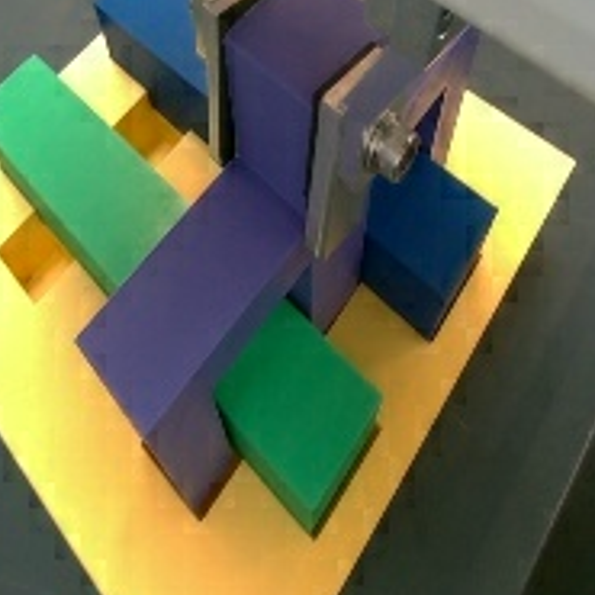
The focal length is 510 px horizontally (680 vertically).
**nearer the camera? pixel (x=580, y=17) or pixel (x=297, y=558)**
pixel (x=580, y=17)

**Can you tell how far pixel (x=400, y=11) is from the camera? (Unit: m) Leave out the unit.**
0.098

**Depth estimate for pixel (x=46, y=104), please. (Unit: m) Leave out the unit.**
0.216

